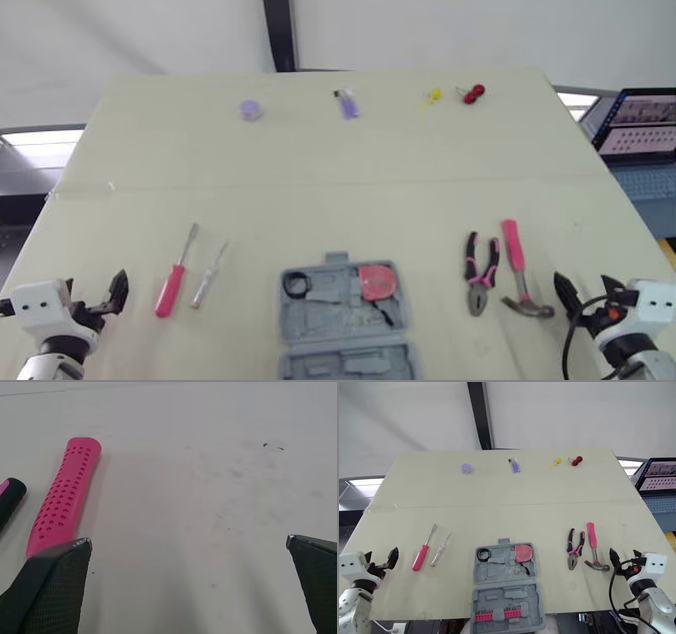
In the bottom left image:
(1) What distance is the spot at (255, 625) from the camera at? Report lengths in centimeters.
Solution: The camera is 12.5 centimeters from the spot at (255, 625).
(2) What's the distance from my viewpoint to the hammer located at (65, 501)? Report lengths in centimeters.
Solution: Roughly 16.4 centimeters from the viewpoint.
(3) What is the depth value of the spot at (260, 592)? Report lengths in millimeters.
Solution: About 136 millimeters.
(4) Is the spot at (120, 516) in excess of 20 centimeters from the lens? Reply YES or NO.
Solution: NO.
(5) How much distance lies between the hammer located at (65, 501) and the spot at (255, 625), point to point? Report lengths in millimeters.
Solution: That's roughly 118 millimeters.
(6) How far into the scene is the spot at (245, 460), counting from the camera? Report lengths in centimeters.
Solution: Roughly 20.7 centimeters.
